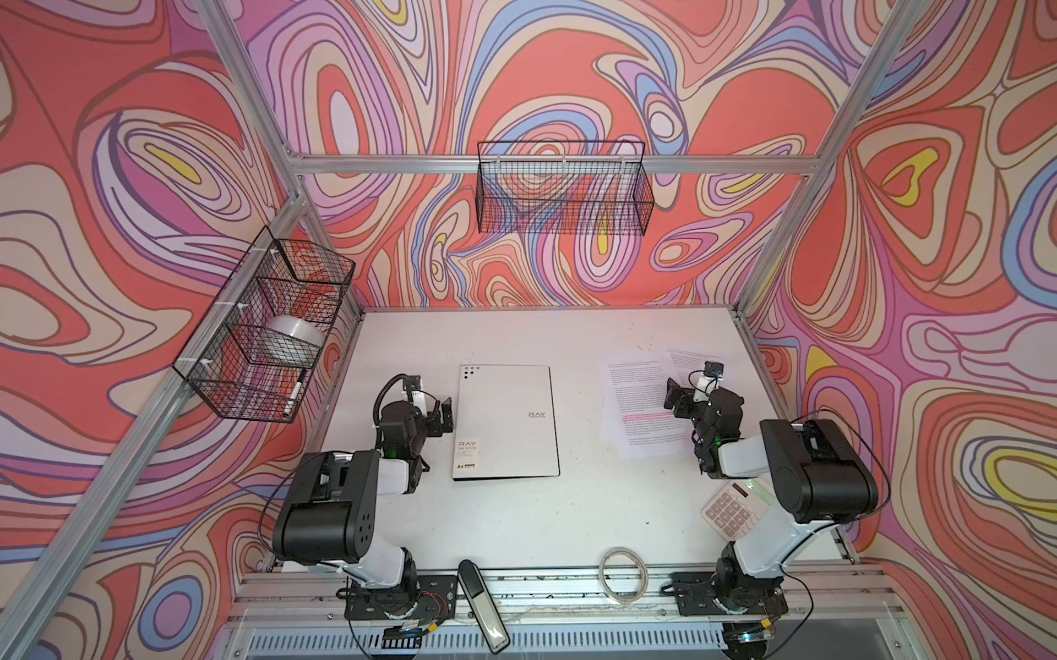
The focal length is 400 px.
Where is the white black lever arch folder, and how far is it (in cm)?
(505, 420), 99.6 cm
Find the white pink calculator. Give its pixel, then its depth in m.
(741, 503), 0.839 m
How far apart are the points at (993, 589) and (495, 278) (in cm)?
114.2
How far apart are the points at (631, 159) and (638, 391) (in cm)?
56.0
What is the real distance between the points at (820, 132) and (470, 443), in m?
1.05
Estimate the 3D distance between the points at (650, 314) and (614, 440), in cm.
48.3
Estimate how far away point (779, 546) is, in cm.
57.1
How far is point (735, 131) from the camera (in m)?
0.91
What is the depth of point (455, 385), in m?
1.05
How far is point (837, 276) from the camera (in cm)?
88.8
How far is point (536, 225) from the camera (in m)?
1.08
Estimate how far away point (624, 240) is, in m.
1.12
